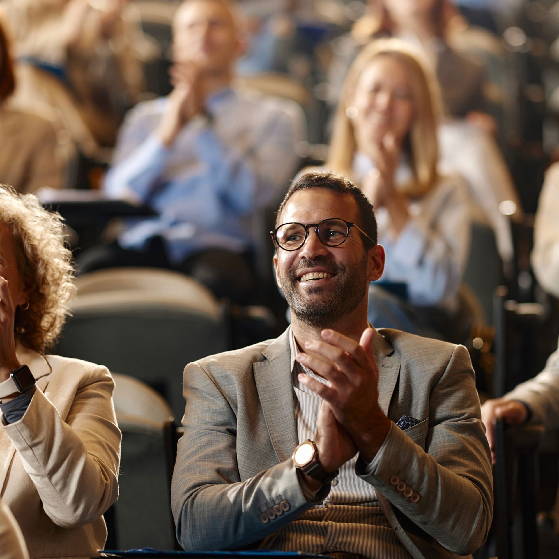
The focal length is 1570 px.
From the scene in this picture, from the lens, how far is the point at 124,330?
4062mm

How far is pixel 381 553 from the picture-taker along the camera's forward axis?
7.20 feet

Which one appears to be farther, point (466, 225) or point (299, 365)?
point (466, 225)

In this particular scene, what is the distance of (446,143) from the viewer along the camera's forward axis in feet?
20.7

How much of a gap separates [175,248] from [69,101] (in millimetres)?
1778

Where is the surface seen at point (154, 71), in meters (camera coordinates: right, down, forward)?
(-0.64, -1.07, 8.07)

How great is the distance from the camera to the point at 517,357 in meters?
3.93

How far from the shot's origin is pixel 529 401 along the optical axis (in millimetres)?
2924

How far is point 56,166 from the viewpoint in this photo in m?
5.18

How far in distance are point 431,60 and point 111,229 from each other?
1.80 metres

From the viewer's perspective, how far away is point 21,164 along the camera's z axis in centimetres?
505

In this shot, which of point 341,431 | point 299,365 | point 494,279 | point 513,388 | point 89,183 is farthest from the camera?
point 89,183

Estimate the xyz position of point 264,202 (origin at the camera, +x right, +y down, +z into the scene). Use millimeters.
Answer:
(-53, -276, 5605)

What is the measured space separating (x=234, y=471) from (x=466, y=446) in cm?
34

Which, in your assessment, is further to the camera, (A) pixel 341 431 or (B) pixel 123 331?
(B) pixel 123 331

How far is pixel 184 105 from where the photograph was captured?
5.61 meters

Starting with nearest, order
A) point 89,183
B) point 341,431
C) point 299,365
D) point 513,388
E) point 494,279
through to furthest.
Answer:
point 341,431, point 299,365, point 513,388, point 494,279, point 89,183

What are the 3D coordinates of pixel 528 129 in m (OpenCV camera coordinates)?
(1.22, -0.74, 7.71)

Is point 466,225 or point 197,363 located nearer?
point 197,363

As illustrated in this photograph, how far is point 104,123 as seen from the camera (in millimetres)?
7203

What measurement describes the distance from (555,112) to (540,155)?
126 cm

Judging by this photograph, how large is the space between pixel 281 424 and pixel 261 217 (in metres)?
2.81

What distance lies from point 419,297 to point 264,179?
163 centimetres
